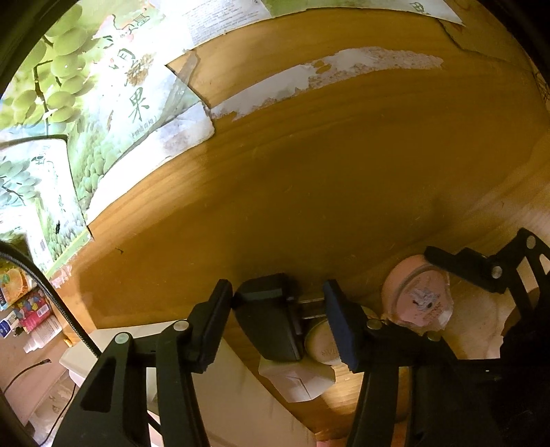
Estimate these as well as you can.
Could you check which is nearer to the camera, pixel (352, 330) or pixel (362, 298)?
pixel (352, 330)

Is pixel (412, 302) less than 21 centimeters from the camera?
yes

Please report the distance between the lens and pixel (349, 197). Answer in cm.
9 centimeters

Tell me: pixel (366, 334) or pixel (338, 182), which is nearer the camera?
pixel (366, 334)

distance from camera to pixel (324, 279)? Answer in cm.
11 centimeters

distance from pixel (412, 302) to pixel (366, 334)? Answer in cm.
4 centimeters

